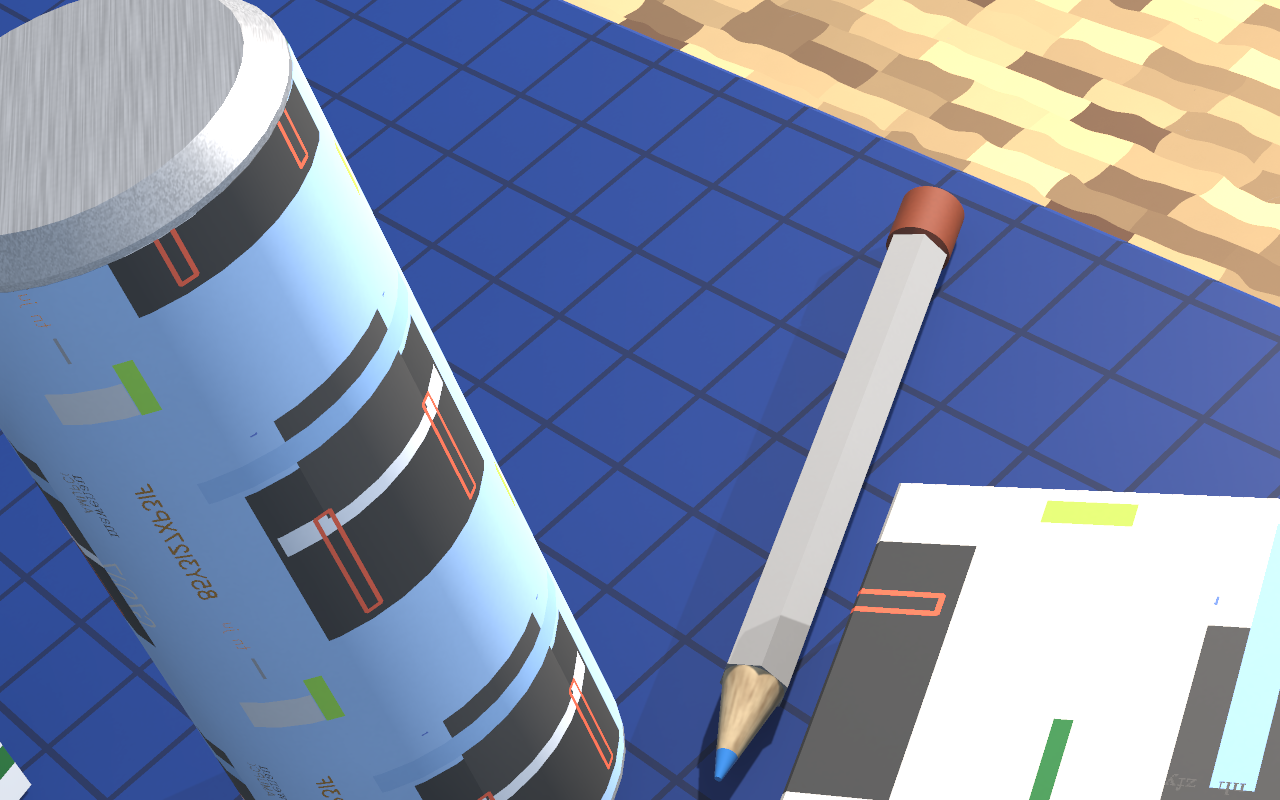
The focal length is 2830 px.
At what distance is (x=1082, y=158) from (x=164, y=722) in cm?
113.4

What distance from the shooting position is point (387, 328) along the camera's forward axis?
0.346 meters

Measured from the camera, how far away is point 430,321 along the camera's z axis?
0.502 meters

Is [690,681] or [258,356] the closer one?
[258,356]

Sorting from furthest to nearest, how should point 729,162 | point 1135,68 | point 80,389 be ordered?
point 1135,68
point 729,162
point 80,389

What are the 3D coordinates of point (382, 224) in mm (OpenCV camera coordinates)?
(-48, -33, 527)

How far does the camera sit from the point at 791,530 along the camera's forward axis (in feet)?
1.384

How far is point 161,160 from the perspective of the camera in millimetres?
316

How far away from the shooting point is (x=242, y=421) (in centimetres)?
33.2

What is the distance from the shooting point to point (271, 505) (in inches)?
13.41

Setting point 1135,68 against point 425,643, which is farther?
point 1135,68

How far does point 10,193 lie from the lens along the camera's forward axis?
32.1 cm

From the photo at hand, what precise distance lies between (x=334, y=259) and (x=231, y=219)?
19mm

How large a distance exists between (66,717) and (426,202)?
12.5 centimetres

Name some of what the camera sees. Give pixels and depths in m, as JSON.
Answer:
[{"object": "pencil", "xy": [834, 470], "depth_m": 0.428}]

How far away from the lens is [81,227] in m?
0.314

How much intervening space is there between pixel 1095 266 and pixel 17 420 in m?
0.193

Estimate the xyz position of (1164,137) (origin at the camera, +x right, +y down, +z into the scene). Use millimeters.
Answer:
(281, -141, 1515)
